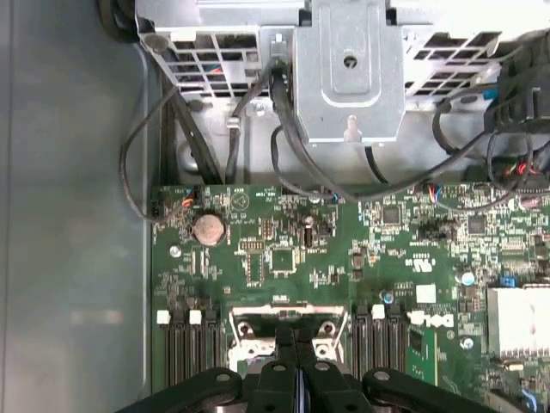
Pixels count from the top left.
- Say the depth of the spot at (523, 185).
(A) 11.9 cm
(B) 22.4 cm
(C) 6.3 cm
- B
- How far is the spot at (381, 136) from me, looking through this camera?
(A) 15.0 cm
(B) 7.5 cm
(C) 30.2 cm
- A
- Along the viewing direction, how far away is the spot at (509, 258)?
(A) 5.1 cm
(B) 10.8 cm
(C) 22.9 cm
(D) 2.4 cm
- C
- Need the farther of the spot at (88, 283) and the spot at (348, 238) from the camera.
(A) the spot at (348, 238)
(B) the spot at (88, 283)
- A
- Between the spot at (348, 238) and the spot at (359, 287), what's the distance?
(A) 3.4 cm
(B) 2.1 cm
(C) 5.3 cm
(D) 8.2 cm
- A
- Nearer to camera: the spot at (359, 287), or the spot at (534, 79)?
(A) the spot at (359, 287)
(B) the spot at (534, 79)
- B
